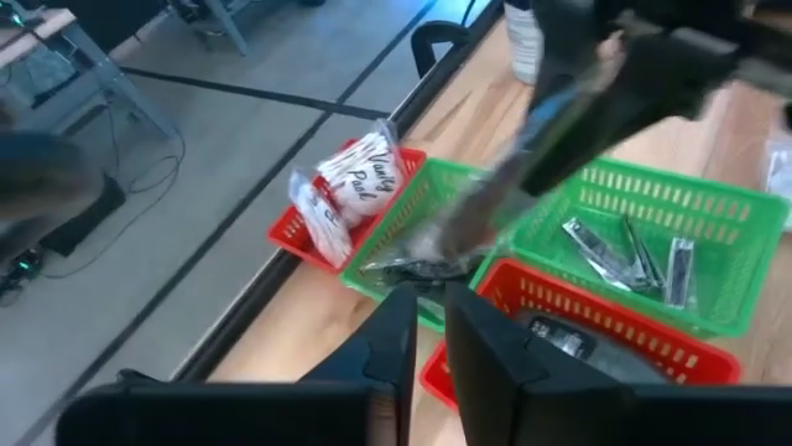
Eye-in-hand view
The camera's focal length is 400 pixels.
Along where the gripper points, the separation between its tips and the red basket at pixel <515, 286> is 17.8 cm.
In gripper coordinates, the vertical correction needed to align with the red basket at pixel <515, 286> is 9.3 cm down.
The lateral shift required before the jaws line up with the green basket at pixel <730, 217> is 23.1 cm to the right.
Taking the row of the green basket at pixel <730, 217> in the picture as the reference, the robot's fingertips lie below it.
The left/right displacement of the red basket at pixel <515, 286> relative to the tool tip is 7.9 cm to the right.
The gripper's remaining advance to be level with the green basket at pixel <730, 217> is 17.8 cm.
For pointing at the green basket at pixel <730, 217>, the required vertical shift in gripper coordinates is down.
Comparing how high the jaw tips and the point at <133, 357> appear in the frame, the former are higher.
